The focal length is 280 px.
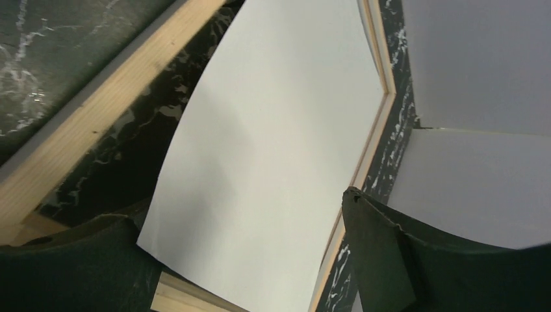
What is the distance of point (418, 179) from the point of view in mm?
706

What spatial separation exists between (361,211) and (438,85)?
0.69 m

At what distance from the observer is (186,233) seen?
0.19 m

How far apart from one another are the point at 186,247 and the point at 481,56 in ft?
2.21

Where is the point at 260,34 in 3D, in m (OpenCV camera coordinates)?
(-0.013, -0.106, 0.239)

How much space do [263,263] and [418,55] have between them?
23.67 inches

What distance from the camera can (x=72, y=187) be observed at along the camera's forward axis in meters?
0.14

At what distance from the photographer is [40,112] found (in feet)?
0.43

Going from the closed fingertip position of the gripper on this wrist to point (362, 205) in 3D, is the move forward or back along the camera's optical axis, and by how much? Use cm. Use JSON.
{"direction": "back", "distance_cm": 3.4}

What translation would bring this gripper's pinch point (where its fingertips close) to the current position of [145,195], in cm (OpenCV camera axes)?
(-7.5, 0.6, 2.8)

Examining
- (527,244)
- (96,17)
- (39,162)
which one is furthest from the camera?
(527,244)

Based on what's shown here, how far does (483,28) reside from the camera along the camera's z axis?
53.3 cm

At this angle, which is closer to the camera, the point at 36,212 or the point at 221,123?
the point at 36,212

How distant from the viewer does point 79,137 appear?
128mm

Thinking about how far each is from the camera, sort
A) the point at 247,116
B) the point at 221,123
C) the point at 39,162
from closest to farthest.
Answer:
the point at 39,162, the point at 221,123, the point at 247,116

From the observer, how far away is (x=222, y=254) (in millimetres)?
221

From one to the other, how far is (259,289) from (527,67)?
660 millimetres

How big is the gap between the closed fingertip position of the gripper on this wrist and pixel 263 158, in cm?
10.9

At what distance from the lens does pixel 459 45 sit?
578 millimetres

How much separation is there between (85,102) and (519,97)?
0.78 metres

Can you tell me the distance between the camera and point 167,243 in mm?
125

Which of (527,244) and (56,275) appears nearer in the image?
(56,275)

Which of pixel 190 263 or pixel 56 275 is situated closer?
pixel 56 275

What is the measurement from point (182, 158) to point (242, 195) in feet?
0.22

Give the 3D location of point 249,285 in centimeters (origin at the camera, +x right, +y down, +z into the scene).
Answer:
(-2.4, 11.2, 24.9)

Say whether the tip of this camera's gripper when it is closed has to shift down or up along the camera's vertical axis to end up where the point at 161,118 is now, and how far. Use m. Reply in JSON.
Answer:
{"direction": "up", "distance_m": 0.043}

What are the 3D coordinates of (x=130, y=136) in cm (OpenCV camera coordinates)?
(-8.6, -1.3, 16.6)
